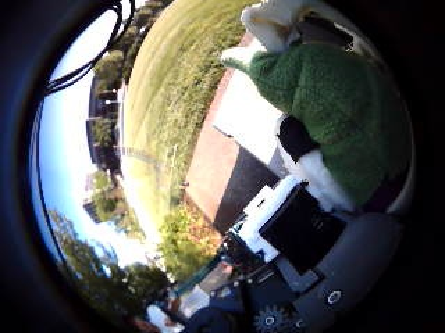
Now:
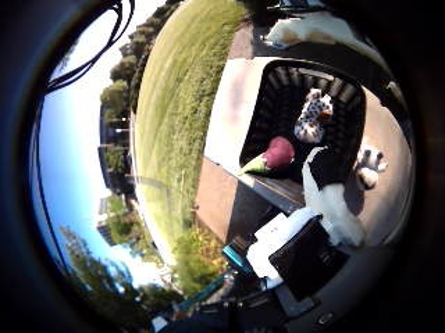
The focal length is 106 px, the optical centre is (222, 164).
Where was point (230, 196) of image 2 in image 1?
[224, 174]
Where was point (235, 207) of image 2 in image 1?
[228, 185]
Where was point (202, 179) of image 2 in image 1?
[195, 156]
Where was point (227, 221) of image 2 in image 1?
[217, 199]
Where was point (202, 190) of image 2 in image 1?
[193, 167]
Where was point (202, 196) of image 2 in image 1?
[193, 173]
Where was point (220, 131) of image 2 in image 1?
[238, 99]
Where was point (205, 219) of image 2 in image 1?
[194, 197]
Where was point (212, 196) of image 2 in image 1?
[204, 174]
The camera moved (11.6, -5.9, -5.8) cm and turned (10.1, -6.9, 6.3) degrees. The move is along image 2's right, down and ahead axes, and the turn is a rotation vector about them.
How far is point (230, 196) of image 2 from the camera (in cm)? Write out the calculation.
In image 1: (224, 174)
Lens distortion: small
Without the rotation = (224, 174) rotated by (-10.1, 6.9, -6.3) degrees = (239, 193)
Disparity in x = 239 - 230 = 9 px, too small to triangulate
Depth by eye ≈ 131.4 cm
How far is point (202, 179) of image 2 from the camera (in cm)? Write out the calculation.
In image 1: (195, 156)
Lens distortion: small
Without the rotation = (195, 156) rotated by (-10.1, 6.9, -6.3) degrees = (208, 177)
Disparity in x = 208 - 202 = 6 px, too small to triangulate
Depth by eye ≈ 166.6 cm
